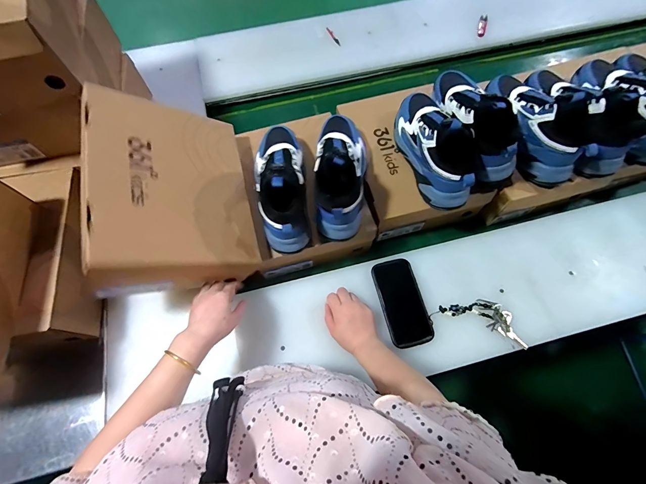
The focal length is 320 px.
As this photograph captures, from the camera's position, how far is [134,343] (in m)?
0.60

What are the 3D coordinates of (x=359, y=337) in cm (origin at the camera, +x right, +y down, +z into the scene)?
(6.4, 16.8, 56.4)

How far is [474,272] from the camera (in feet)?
2.15

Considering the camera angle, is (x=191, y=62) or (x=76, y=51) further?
(x=191, y=62)

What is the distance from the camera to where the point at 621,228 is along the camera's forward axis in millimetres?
685

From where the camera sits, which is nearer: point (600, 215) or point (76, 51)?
point (76, 51)

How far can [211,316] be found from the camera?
19.45 inches

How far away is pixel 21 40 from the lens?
434 mm

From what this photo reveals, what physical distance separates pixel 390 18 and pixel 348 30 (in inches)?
5.28

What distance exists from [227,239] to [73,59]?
377mm

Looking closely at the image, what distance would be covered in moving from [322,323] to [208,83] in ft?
2.34

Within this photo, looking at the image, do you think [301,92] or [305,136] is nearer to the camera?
[305,136]

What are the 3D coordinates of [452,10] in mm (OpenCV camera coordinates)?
(390, -698, 964)

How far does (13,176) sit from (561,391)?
199.9cm

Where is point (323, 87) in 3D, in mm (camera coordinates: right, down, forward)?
(1, -439, 908)

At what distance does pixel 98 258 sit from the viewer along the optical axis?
41.8 cm

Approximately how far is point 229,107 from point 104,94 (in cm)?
38.6

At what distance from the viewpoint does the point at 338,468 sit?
8.28 inches

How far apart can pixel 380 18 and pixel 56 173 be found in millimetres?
932

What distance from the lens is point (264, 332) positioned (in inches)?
24.51

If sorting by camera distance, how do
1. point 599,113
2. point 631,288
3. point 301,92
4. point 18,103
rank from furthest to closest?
point 301,92
point 631,288
point 599,113
point 18,103

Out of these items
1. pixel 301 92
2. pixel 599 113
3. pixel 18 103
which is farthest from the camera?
pixel 301 92

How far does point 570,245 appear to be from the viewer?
0.68 meters
